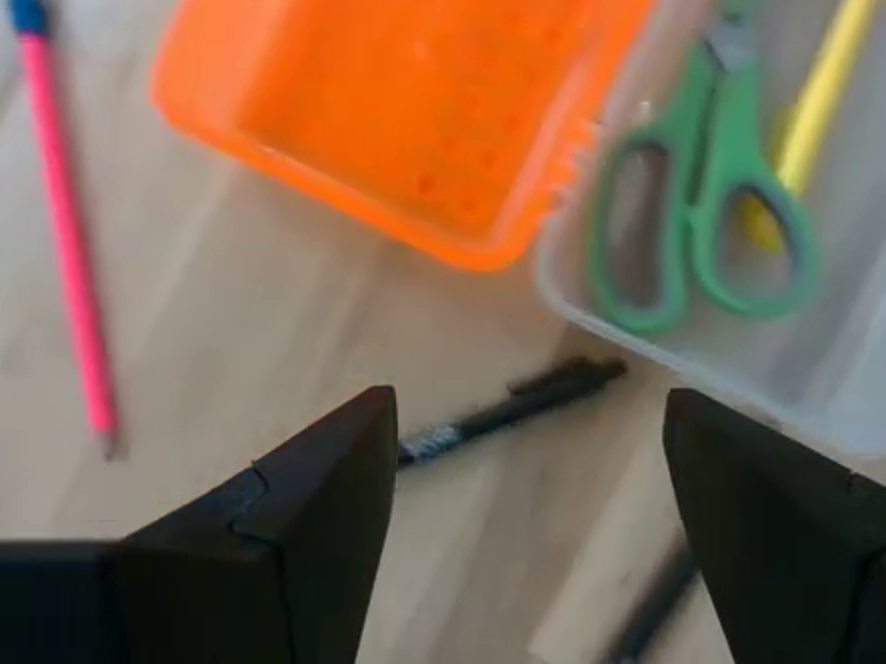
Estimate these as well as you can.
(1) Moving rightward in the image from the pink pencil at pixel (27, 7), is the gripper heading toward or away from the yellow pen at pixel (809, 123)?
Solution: toward
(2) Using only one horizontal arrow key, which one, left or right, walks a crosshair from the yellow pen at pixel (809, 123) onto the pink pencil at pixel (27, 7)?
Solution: left
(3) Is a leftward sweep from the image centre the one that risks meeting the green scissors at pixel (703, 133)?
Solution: no
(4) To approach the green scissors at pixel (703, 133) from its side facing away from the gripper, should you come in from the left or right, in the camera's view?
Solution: right
